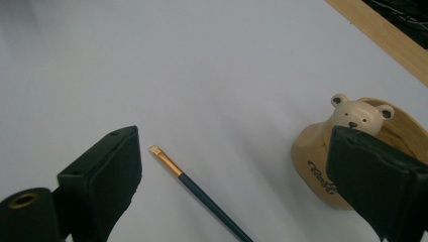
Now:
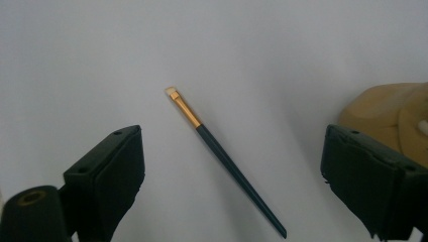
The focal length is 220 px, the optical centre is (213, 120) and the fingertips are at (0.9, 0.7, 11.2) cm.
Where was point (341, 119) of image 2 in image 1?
[292, 152]
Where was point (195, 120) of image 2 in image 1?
[177, 170]
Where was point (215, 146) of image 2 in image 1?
[196, 189]
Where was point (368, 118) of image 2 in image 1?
[308, 145]
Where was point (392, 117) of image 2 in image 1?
[320, 139]
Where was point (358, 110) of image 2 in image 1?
[301, 142]
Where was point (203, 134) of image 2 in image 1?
[185, 181]
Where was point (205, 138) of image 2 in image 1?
[187, 184]
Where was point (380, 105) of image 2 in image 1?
[312, 134]
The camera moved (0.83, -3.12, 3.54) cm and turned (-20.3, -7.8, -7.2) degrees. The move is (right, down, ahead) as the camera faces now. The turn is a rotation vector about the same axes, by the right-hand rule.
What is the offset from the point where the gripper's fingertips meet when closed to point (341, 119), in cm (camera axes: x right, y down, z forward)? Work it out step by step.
In image 1: (292, 152)
Lens distortion: small
Without the rotation = (292, 152) rotated by (20.3, 7.8, 7.2) degrees = (328, 85)
Disparity in y = 85 - 119 = -34 px
Pixels from centre = 85 - 120 = -35 px
Depth = (focal length × move down - pixels from centre × move ahead) / disparity = (220 × (-3.12) - (-35) × 3.54) / (-34) = (-686.4 - (-123.9)) / (-34) = -562.5 / (-34) = 16.5 cm
Right of the camera = (x - centre x) × depth / focal length = (341 - 213) × 16.5 / 220 = 9.6 cm
Down from the camera = (y - centre y) × depth / focal length = (119 - 120) × 16.5 / 220 = -0.1 cm
Offset = (right, down, depth) - fingertips = (9.6, -0.1, 16.5) - (0.9, 0.7, 11.2) = (8.7, -0.8, 5.3) cm
Between the fingers? no
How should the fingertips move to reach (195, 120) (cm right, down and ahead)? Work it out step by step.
In image 1: (177, 170)
Lens distortion: small
Without the rotation = (177, 170) rotated by (20.3, 7.8, 7.2) degrees = (207, 88)
Disparity in y = 88 - 120 = -32 px
Pixels from centre = 88 - 120 = -32 px
Depth = (focal length × move down - pixels from centre × move ahead) / disparity = (220 × (-3.12) - (-32) × 3.54) / (-32) = (-686.4 - (-113.28)) / (-32) = -573.12 / (-32) = 17.9 cm
Right of the camera = (x - centre x) × depth / focal length = (195 - 213) × 17.9 / 220 = -1.5 cm
Down from the camera = (y - centre y) × depth / focal length = (120 - 120) × 17.9 / 220 = 0.0 cm
Offset = (right, down, depth) - fingertips = (-1.5, 0.0, 17.9) - (0.9, 0.7, 11.2) = (-2.4, -0.7, 6.7) cm
Between the fingers? no
